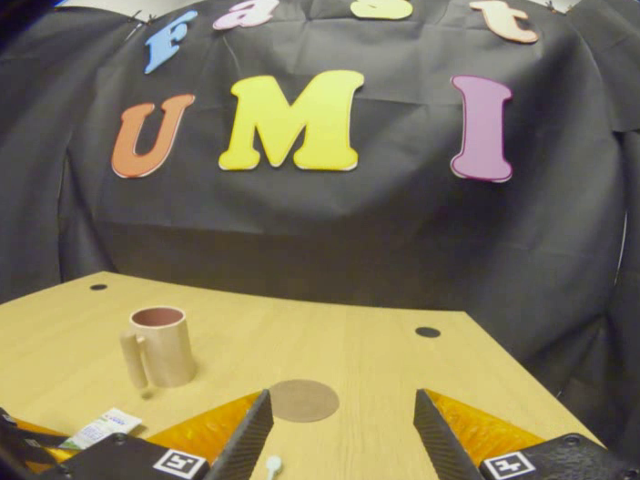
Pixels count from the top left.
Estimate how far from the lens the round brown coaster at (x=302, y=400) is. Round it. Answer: 0.32 m
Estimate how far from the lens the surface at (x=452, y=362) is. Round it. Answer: 0.41 m
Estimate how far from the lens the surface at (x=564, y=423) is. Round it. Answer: 0.20 m
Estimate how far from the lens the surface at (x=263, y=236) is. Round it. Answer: 0.70 m
